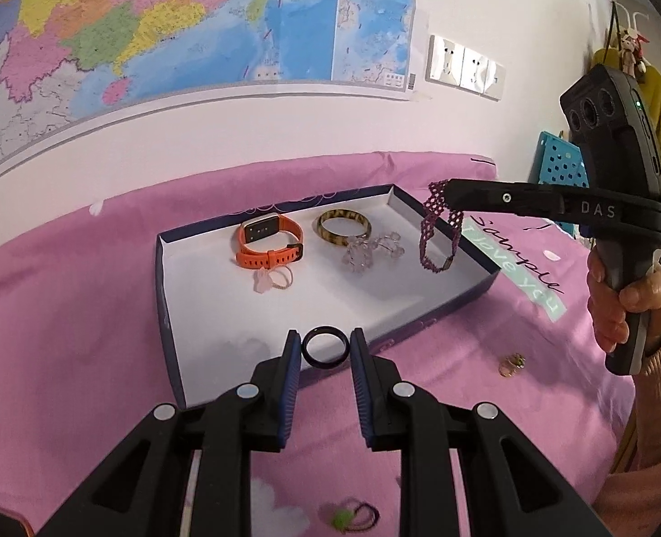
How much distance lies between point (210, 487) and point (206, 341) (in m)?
0.167

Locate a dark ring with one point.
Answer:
(325, 348)

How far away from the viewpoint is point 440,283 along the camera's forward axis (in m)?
0.267

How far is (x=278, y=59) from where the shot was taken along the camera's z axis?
26.8 cm

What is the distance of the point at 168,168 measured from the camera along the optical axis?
29.2cm

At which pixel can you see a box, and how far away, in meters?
(213, 265), 0.254 meters

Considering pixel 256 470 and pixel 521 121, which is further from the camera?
pixel 521 121

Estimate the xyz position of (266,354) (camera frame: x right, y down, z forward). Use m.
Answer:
(-0.047, 0.063, 0.192)

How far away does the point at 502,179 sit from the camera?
66.5 cm

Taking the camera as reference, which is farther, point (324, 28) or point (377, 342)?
point (324, 28)

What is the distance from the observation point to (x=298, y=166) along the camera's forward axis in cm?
36.5

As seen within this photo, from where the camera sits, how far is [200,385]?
0.538ft

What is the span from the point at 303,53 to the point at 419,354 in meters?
0.364

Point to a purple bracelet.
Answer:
(439, 233)

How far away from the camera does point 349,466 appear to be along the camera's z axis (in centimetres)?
13.8

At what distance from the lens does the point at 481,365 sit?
19.8 centimetres

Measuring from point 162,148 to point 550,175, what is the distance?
1016 millimetres

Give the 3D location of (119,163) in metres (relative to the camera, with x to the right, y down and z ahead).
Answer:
(-0.260, -0.129, 0.252)

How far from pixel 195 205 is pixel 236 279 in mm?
145

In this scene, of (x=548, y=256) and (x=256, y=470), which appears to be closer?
(x=256, y=470)
